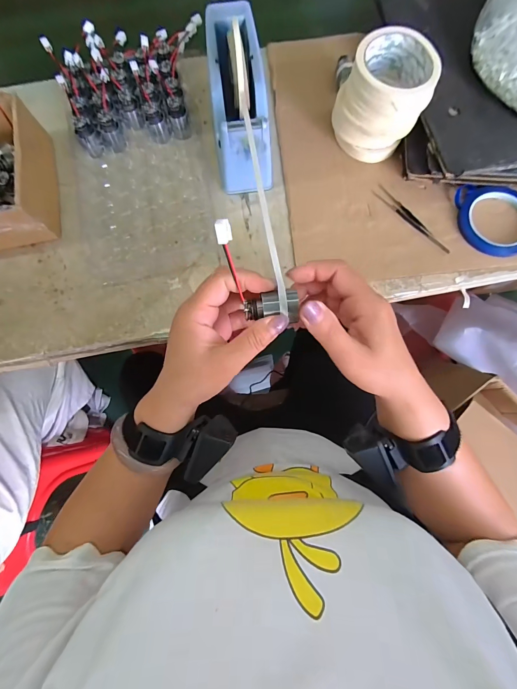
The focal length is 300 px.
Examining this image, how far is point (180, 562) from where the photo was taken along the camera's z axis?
0.654 ft

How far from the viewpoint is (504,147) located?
37.3 centimetres

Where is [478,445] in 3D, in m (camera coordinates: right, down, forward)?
(0.502, 0.230, 0.682)

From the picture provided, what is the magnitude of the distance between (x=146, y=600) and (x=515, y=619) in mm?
237

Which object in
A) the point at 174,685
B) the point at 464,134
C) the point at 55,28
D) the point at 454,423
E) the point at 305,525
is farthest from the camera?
the point at 55,28

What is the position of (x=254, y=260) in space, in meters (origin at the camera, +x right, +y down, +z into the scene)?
(-0.005, -0.114, 0.407)

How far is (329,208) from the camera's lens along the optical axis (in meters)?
0.421

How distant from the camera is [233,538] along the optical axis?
0.691 ft

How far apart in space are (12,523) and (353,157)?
0.811 metres

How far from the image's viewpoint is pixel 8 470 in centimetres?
52.5

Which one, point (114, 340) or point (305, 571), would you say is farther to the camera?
point (114, 340)

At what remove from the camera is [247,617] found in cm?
17.3

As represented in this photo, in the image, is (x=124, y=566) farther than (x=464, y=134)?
No

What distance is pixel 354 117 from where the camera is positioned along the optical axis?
0.377 meters

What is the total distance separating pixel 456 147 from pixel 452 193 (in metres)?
0.060

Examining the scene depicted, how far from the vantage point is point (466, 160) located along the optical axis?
373 millimetres

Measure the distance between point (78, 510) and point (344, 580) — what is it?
24.1 cm

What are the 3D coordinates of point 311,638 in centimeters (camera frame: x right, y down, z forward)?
(2.9, 16.2, 16.5)

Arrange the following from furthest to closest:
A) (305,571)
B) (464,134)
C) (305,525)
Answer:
(464,134)
(305,525)
(305,571)

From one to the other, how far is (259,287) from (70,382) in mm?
781

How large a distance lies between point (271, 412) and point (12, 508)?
474mm

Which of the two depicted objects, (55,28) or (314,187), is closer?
(314,187)

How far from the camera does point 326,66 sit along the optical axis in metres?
0.451
